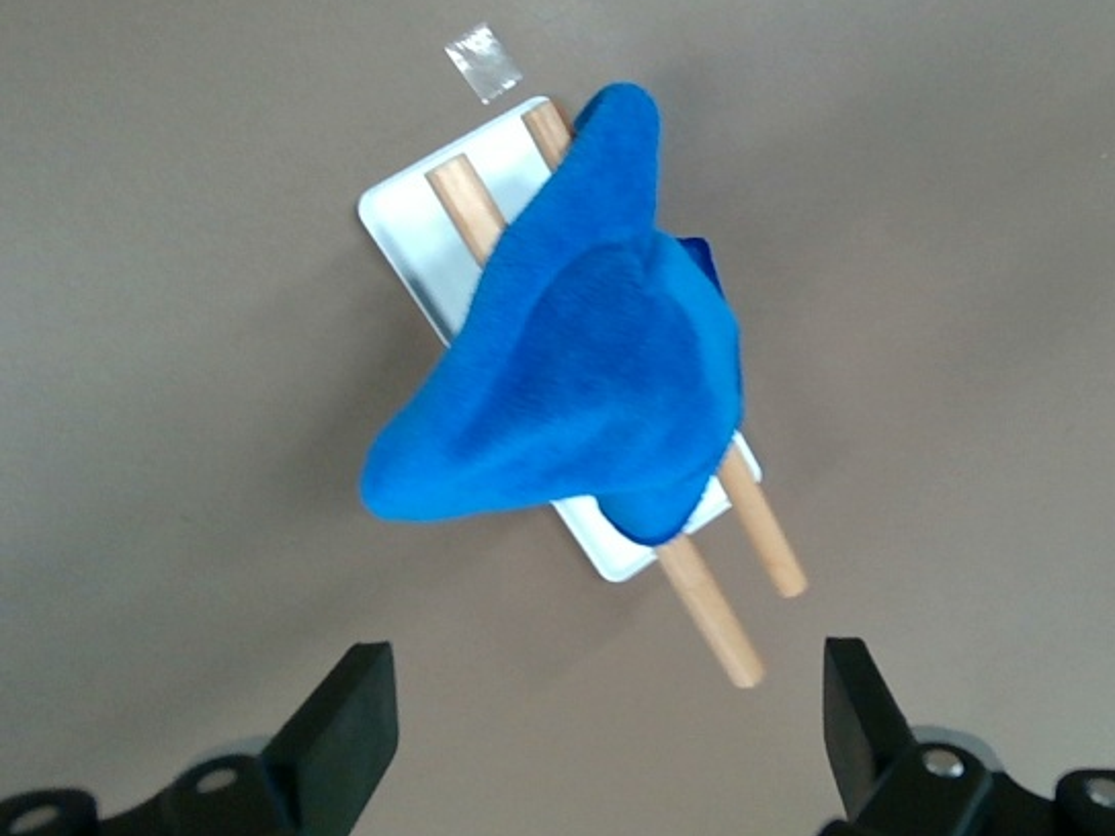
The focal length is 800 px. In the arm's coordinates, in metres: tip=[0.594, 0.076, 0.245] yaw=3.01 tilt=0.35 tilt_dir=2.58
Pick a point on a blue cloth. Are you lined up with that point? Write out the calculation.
Blue cloth: pixel (585, 382)
Going straight down, the gripper lands at: (535, 497)
Gap right in the image ≈ 0.017 m
Gap up in the image ≈ 0.037 m
Image right, in the arm's axes = (cos(yaw), sin(yaw)) = (cos(3.01), sin(3.01)) = (-0.991, 0.131)
Image up, in the arm's axes = (-sin(yaw), cos(yaw)) = (-0.131, -0.991)
Move = gap right × image right + gap up × image up = 0.017 × (-0.991, 0.131) + 0.037 × (-0.131, -0.991) = (-0.022, -0.034) m
Goal = tip + move = (0.594, 0.076) + (-0.022, -0.034) = (0.572, 0.042) m
Length of the move = √((-0.022)² + (-0.034)²) = 0.040 m
Lined up (within 0.02 m)? 0.040 ≥ 0.02, so no
